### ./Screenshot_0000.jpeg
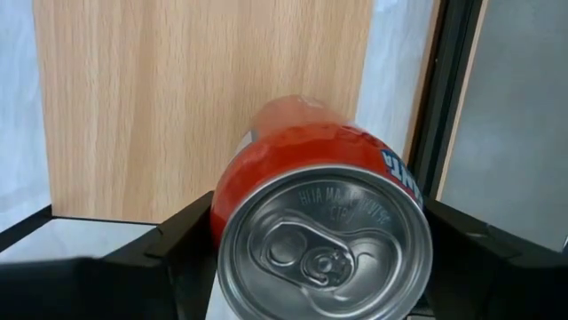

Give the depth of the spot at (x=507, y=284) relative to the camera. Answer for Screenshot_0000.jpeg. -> 60 mm
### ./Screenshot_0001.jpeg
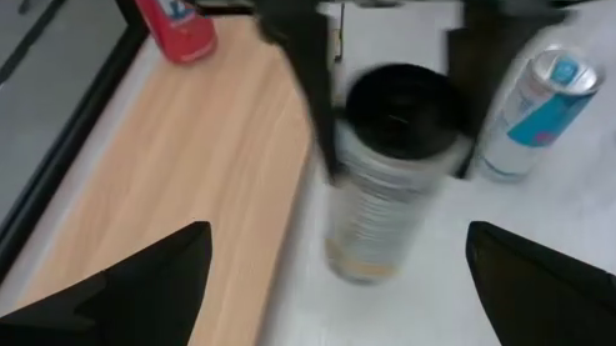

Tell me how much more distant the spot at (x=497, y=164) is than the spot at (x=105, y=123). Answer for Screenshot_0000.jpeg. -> 97 mm
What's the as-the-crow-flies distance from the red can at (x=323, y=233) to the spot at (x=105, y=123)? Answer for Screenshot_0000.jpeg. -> 169 mm
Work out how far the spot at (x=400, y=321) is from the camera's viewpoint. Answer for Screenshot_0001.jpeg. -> 345 mm
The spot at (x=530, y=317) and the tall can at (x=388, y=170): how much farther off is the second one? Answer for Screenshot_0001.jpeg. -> 81 mm
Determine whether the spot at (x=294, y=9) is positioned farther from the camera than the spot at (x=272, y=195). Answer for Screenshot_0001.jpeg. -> No
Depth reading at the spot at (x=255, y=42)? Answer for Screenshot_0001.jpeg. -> 452 mm
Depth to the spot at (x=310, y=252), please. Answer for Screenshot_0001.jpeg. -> 378 mm
